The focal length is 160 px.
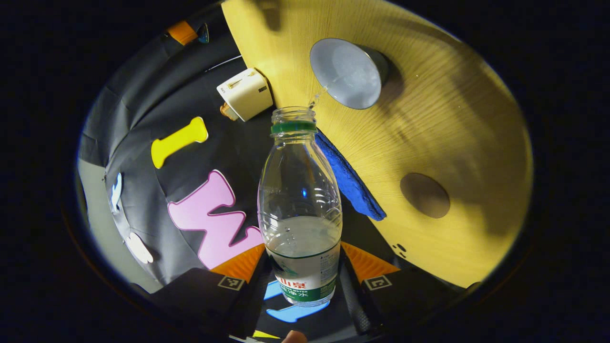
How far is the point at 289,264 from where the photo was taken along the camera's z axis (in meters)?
0.092

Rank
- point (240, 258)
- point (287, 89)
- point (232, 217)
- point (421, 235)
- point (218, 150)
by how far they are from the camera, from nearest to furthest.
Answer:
1. point (240, 258)
2. point (421, 235)
3. point (287, 89)
4. point (232, 217)
5. point (218, 150)

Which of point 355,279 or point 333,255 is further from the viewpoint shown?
point 333,255

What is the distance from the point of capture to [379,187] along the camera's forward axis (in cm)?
29.8

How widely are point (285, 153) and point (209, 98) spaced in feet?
2.469

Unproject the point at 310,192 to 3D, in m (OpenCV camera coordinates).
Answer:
(0.001, 0.012, 0.091)

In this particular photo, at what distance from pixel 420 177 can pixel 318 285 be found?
18.9 centimetres

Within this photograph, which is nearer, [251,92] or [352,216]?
[251,92]

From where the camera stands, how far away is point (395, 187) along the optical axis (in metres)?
0.246

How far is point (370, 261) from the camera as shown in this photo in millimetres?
92

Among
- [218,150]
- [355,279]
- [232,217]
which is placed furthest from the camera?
[218,150]

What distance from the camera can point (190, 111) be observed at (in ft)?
1.683

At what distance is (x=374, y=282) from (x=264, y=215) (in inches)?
3.36

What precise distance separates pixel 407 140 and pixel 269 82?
0.479 m

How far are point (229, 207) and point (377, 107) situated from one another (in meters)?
0.492

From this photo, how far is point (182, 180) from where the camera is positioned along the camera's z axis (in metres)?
0.441

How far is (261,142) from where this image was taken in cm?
54.4

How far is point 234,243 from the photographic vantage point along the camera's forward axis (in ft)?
1.350

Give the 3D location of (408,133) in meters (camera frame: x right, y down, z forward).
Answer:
(0.113, -0.053, 0.142)

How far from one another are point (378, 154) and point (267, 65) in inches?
16.62

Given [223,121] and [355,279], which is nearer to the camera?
[355,279]

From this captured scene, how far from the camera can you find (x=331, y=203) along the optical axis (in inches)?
3.89

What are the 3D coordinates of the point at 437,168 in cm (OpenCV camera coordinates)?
(15.0, -0.8, 13.1)
